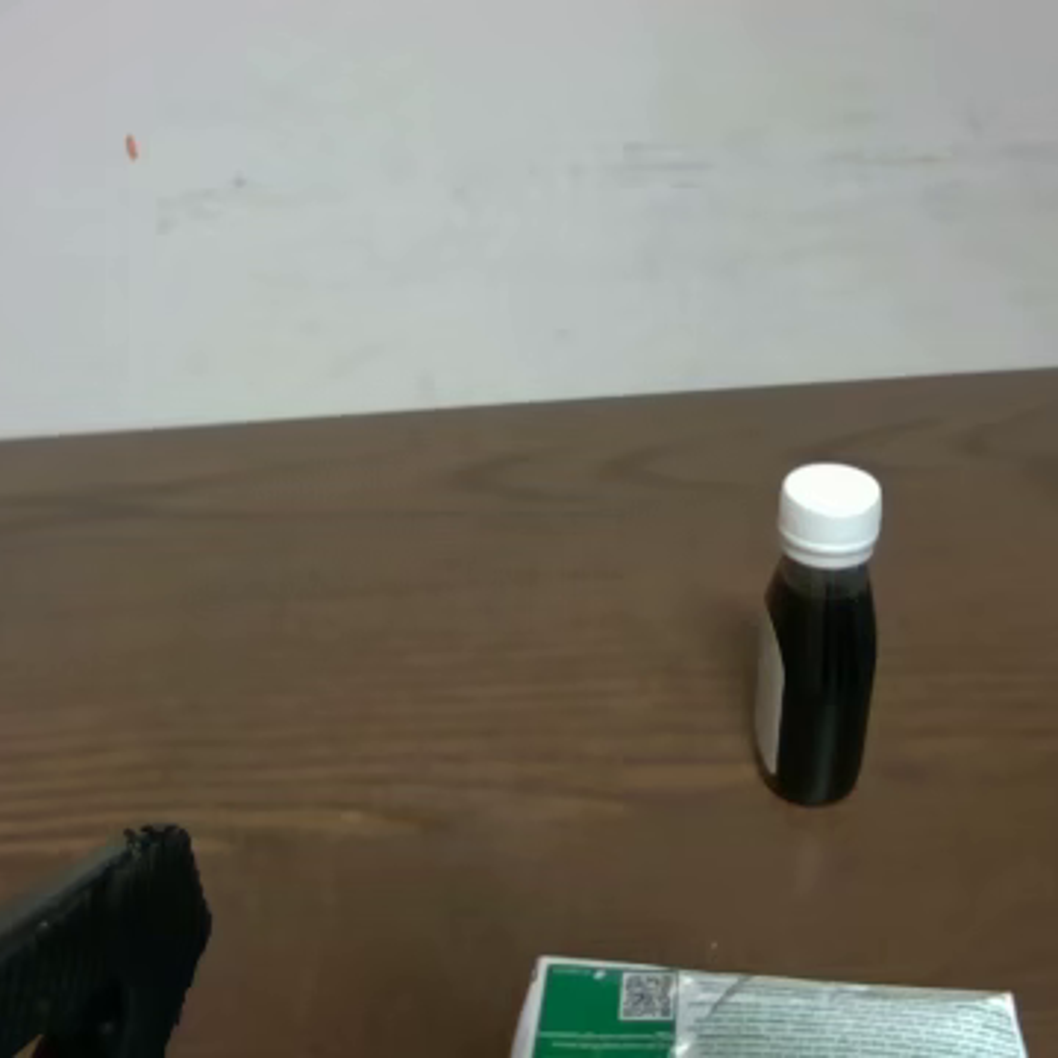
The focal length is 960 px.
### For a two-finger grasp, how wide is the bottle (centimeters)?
3 cm

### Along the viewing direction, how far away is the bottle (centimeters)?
29 cm

